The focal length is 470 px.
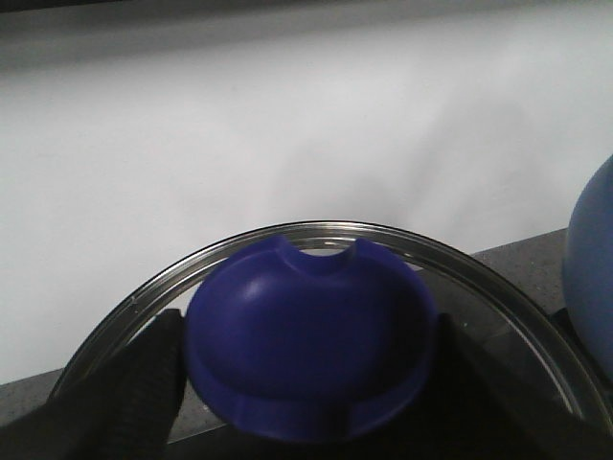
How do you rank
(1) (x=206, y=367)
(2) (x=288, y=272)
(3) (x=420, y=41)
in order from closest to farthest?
(1) (x=206, y=367) → (2) (x=288, y=272) → (3) (x=420, y=41)

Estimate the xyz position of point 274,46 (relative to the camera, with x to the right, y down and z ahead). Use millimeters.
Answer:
(-22, -112, 323)

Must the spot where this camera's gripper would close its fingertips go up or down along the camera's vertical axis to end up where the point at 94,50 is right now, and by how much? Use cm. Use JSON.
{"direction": "up", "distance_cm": 12.9}

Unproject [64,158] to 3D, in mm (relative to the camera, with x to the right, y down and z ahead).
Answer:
(-160, -35, 314)

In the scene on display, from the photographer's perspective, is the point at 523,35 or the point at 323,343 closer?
the point at 323,343

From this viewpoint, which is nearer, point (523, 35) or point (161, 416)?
point (161, 416)

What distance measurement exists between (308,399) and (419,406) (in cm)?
2.5

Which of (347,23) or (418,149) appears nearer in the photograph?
(347,23)

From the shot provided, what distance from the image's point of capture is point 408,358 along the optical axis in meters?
0.107

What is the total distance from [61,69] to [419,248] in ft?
0.765

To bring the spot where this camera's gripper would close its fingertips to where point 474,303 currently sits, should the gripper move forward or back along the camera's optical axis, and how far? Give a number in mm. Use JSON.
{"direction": "forward", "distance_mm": 68}

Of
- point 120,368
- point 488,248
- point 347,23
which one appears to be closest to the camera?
point 120,368

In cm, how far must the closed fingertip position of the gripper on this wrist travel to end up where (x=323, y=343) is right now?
0.4

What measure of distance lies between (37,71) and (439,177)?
335 mm

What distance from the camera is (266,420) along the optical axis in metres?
0.096

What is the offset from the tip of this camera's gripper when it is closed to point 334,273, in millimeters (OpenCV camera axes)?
(8, -16, 14)

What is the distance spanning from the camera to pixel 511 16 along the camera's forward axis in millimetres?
379

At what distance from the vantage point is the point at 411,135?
410 millimetres

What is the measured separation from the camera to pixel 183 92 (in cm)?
31.8

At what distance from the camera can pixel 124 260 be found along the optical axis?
375mm

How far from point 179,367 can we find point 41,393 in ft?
1.213

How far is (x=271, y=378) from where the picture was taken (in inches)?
4.35

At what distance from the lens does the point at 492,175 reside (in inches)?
18.71

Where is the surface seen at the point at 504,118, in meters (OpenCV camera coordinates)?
(0.181, -0.085, 0.436)

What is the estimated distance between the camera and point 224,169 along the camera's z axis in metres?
0.362

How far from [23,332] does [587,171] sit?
571mm

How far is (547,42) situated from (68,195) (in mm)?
400
